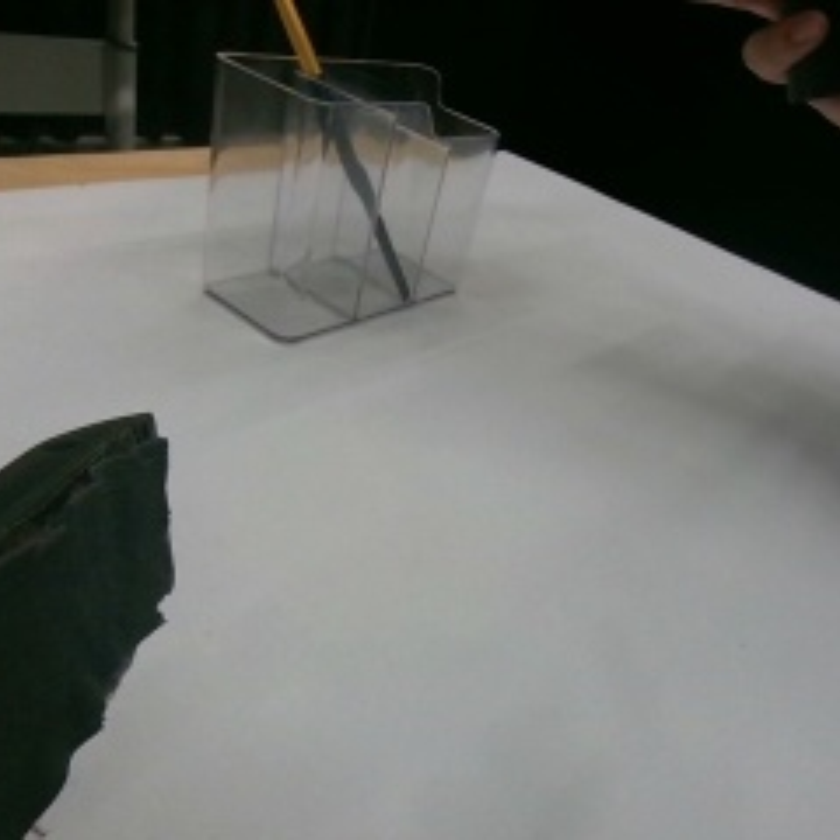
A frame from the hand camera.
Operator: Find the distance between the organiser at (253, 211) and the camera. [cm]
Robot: 30.9 cm
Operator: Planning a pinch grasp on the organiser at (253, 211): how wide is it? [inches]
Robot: 5.1 in
